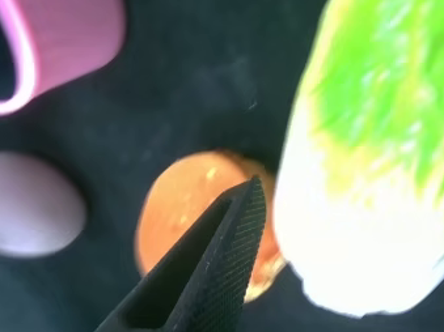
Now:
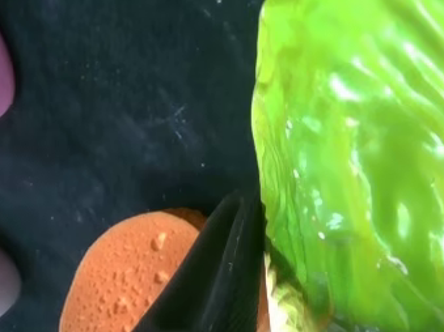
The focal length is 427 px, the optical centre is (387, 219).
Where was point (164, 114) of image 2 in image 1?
[231, 62]
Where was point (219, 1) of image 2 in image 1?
out of view
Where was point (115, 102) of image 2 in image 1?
[195, 55]
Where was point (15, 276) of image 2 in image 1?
[82, 211]
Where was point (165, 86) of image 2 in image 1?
[234, 42]
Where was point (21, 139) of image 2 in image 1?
[116, 86]
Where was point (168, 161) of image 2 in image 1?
[226, 104]
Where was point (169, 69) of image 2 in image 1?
[239, 29]
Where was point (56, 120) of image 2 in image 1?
[147, 70]
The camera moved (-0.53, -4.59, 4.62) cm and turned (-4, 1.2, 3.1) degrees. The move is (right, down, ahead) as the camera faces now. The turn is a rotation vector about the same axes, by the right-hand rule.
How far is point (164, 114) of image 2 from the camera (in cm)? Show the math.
Same point in image 1: (231, 62)
Lens distortion: small
Corrected for the turn = (231, 62) rotated by (4, -1.2, -3.1) degrees = (207, 35)
Shift in y = 35 − 114 = -79 px
Pixels from centre = 35 − 219 = -184 px
Depth = (focal length × move down − pixels from centre × move ahead) / shift = (427 × (-4.59) − (-184) × 4.62) / (-79) = (-1959.93 − (-850.08)) / (-79) = -1109.85 / (-79) = 14.0 cm
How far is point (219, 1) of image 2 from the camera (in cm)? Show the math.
Same point in image 1: out of view, so can't triangulate
Estimated depth ≈ 11.5 cm
